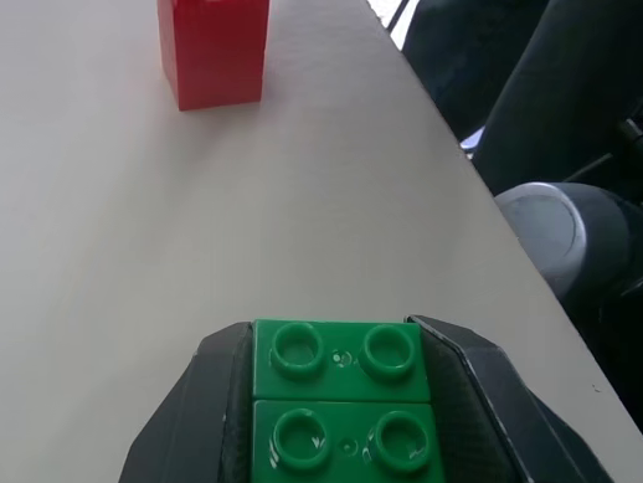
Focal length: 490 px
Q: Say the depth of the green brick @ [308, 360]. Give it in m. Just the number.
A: 0.091
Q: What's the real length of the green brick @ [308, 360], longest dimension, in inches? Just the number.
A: 1.2
